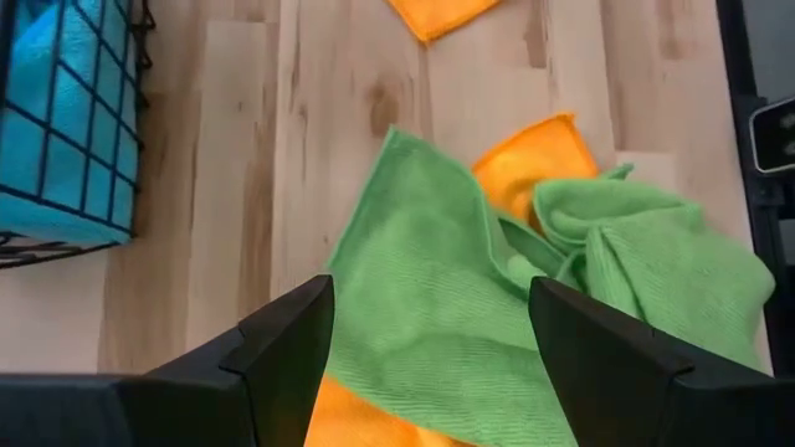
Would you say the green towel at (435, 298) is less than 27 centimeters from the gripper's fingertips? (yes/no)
yes
